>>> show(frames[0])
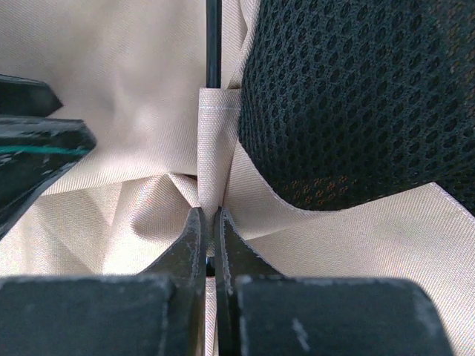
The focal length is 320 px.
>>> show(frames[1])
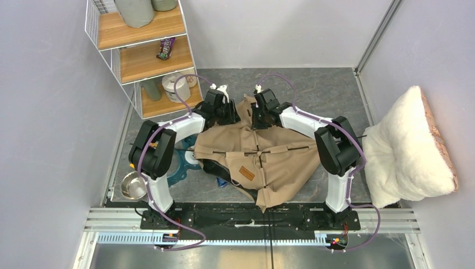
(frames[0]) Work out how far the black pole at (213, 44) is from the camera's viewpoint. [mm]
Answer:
Roughly 124 mm.
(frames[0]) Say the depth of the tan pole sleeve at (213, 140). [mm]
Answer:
It's 127 mm away.
